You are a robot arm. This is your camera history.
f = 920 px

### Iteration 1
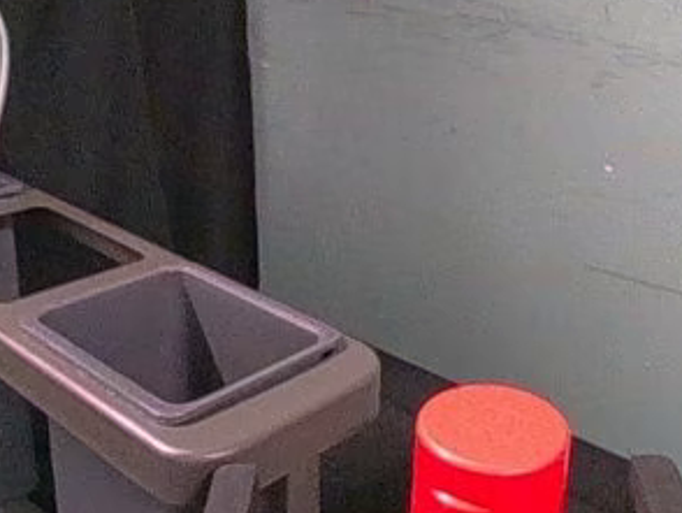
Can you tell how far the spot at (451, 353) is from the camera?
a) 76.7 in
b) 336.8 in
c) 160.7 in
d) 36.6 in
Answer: d)

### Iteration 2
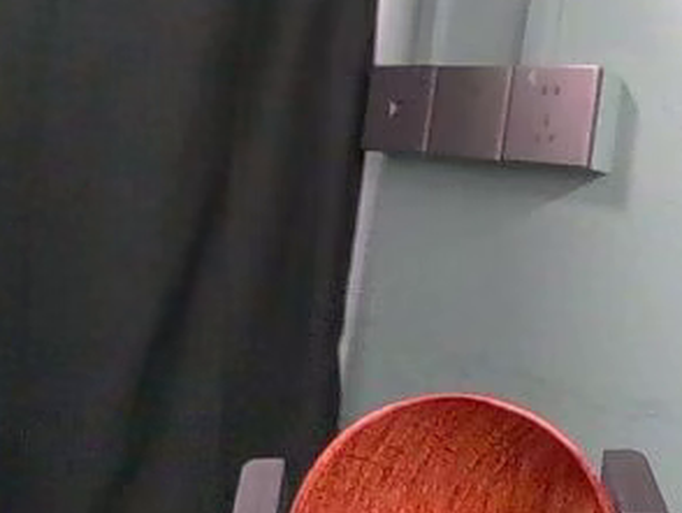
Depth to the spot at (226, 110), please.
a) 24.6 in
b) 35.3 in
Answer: b)
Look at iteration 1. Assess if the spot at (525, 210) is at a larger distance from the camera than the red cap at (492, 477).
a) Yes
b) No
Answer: a)
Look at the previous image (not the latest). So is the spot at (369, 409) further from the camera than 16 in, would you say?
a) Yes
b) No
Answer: b)
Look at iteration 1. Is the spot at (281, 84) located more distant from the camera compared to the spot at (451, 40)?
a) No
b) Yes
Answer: b)
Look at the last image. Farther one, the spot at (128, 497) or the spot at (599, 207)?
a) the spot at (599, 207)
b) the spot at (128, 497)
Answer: b)
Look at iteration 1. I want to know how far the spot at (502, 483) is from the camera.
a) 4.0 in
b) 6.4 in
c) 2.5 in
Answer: b)
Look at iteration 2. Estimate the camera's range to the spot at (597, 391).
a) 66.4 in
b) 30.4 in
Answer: b)
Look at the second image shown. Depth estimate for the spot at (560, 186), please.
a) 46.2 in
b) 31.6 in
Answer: b)
